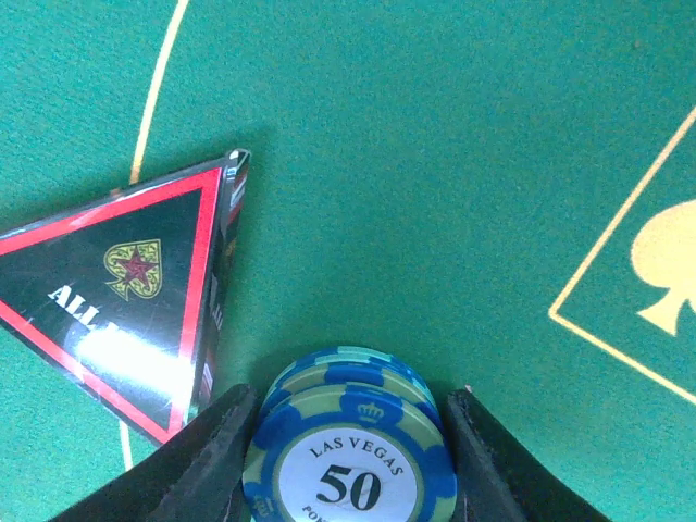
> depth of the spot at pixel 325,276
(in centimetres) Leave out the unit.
9.1
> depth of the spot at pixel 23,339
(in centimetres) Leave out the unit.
8.6
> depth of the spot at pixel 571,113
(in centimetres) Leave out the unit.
8.3
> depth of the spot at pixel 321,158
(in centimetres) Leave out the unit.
8.6
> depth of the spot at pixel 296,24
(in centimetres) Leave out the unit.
8.1
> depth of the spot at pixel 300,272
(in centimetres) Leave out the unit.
9.1
